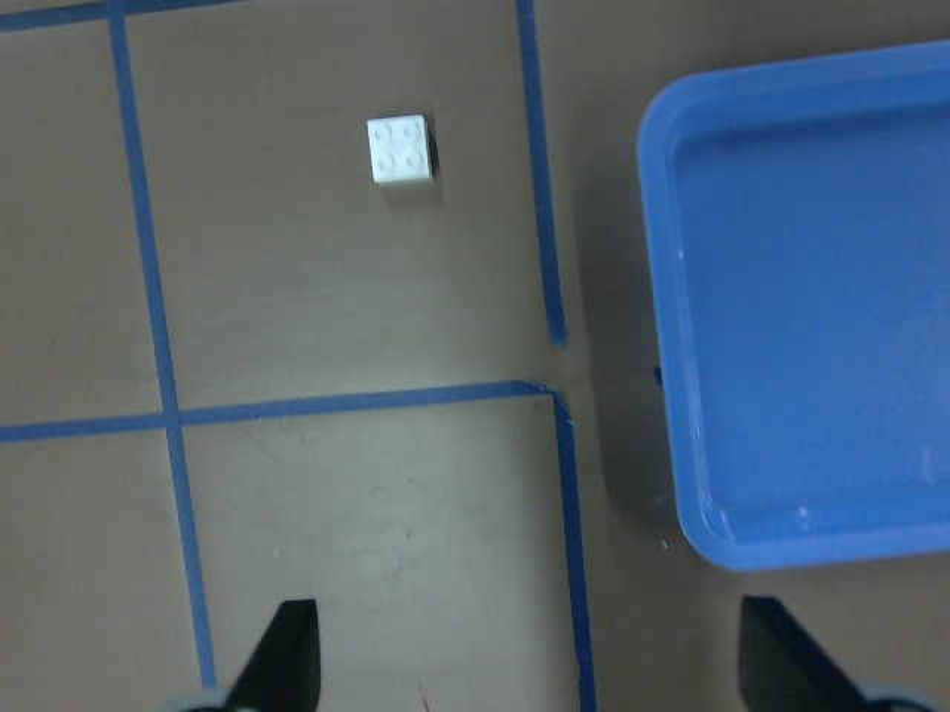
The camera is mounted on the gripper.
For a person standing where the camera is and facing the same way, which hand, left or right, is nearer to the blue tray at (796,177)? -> Right.
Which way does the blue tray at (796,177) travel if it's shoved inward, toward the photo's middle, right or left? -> Left.
